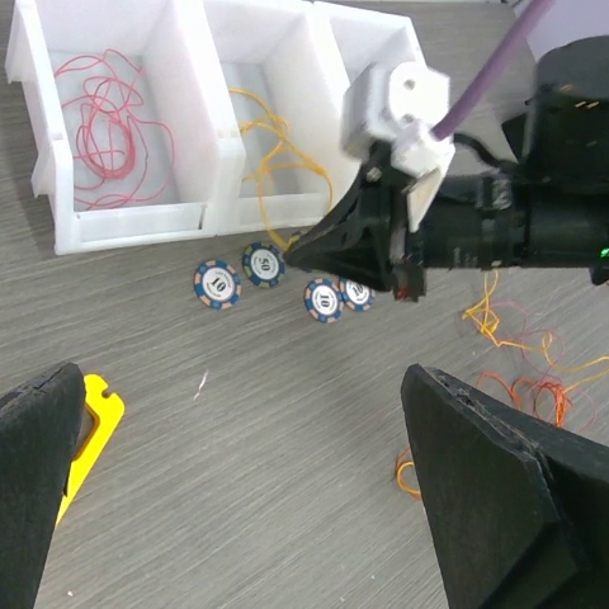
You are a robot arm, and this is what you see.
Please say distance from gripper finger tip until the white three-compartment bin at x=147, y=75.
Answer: 376 millimeters
